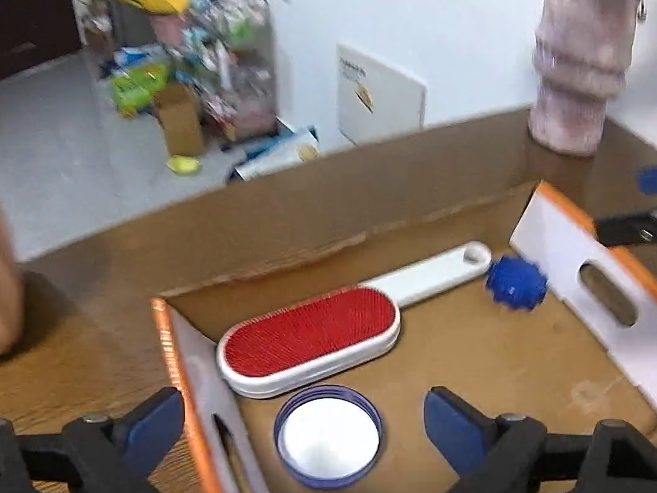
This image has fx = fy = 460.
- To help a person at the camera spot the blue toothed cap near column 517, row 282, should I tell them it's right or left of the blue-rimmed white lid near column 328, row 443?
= right
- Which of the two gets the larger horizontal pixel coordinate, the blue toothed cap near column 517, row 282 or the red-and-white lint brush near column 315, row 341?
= the blue toothed cap
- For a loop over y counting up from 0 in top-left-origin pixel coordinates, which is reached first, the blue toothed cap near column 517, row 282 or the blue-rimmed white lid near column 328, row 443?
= the blue toothed cap
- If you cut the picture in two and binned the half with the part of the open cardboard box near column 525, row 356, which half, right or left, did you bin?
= right
